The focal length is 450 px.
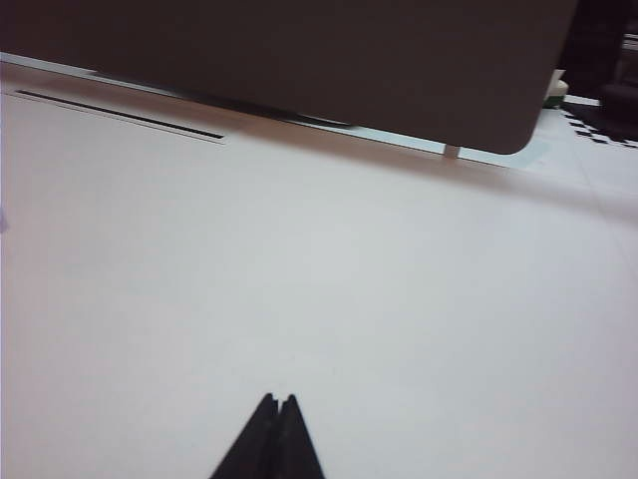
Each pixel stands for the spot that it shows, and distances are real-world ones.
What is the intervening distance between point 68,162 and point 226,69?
1.016ft

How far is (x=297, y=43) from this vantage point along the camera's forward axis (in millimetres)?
681

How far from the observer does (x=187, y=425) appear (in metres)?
0.258

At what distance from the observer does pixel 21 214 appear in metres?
0.426

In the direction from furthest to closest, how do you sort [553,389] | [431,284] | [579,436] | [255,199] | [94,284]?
[255,199], [431,284], [94,284], [553,389], [579,436]

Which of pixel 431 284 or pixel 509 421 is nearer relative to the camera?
pixel 509 421

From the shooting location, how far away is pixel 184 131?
672 mm

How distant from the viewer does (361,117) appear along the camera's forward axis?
0.710 m

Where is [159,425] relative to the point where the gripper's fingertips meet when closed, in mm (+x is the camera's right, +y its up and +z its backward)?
(-84, -68, -160)

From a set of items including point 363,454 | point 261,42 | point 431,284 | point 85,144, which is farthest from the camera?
point 261,42

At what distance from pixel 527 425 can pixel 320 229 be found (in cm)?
25.8

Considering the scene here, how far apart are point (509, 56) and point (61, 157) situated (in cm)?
58.1

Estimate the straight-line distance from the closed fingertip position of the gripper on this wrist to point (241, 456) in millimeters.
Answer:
17

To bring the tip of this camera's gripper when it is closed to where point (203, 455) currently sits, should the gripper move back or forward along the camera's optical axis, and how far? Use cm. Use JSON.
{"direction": "forward", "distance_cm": 14.7}

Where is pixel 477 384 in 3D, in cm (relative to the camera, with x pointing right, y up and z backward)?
(10.3, -10.0, -30.9)

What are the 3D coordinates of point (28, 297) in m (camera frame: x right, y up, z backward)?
(-0.215, -0.043, -0.331)

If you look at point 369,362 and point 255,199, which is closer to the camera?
point 369,362

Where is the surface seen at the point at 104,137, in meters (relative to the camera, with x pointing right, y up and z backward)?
(-0.296, 0.135, -0.612)

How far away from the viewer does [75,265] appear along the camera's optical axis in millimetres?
370

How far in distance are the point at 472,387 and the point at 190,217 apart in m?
0.305

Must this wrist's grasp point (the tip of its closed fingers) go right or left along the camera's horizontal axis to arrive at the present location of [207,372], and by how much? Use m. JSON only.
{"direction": "left", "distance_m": 0.066}

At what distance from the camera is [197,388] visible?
0.919 feet

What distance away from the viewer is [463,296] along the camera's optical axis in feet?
1.298

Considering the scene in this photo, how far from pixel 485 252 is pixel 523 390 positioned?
18.3 centimetres

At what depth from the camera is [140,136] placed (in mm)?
631

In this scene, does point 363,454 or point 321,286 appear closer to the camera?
point 363,454

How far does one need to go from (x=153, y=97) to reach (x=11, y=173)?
35.4 cm
